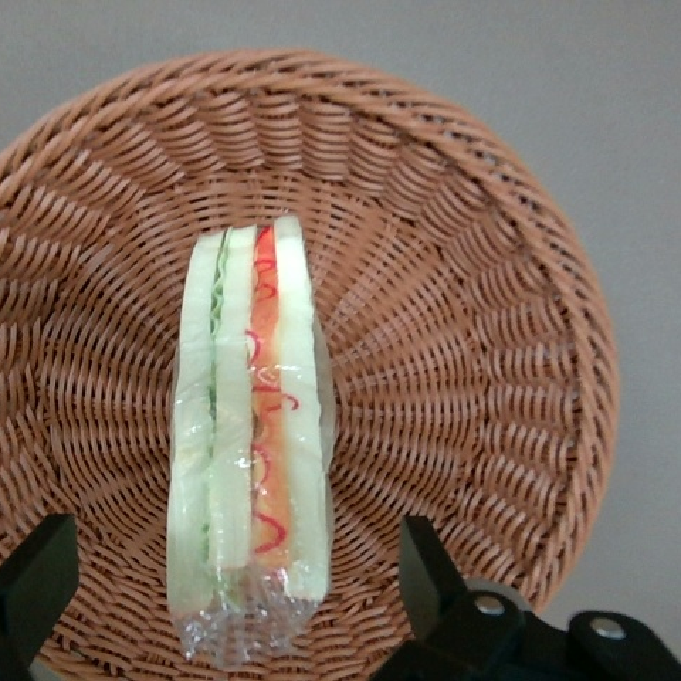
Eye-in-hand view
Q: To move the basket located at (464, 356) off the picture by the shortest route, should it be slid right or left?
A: Right.
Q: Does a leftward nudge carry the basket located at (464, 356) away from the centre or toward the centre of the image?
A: Toward the centre.
